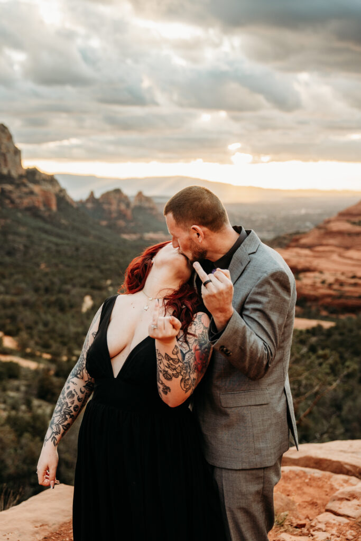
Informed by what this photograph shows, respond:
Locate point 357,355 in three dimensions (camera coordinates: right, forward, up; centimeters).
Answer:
(617, 1562, -297)

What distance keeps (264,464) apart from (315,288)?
24353 mm

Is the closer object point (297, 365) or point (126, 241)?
point (297, 365)

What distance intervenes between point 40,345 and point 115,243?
42.9m

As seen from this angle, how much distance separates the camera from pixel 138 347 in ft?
7.59

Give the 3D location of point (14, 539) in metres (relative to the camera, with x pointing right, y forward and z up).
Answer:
(-1.11, 2.97, -1.79)

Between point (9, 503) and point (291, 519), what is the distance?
11.6ft

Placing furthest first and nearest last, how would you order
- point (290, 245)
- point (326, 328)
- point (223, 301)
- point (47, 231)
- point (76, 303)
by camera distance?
point (47, 231) → point (290, 245) → point (76, 303) → point (326, 328) → point (223, 301)

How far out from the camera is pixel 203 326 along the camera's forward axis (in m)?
2.29

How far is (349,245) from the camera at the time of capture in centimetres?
3428

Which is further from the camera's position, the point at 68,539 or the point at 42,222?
the point at 42,222

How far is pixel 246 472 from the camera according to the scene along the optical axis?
2.28m

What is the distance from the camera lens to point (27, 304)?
22.9m

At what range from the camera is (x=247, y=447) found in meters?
2.26

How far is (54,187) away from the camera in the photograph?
251 ft

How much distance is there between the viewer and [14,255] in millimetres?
36281

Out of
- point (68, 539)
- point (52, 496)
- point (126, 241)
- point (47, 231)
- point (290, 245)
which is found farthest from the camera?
point (126, 241)

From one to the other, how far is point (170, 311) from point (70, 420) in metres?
1.00

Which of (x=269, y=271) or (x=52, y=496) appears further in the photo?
(x=52, y=496)

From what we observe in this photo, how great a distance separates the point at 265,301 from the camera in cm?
214

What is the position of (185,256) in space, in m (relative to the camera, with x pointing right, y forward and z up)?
(0.03, 2.48, 0.08)

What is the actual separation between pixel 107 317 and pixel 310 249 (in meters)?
34.1

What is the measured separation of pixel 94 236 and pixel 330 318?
42428mm
